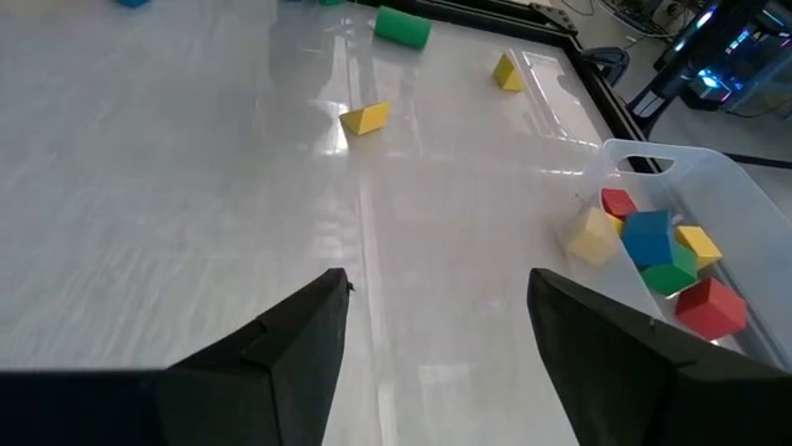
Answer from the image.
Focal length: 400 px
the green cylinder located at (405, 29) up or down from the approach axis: up
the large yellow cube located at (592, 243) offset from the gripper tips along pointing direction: 20 centimeters
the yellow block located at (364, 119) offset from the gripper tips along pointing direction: 26 centimeters
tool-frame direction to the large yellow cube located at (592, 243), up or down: down
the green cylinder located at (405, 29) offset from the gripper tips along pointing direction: 40 centimeters
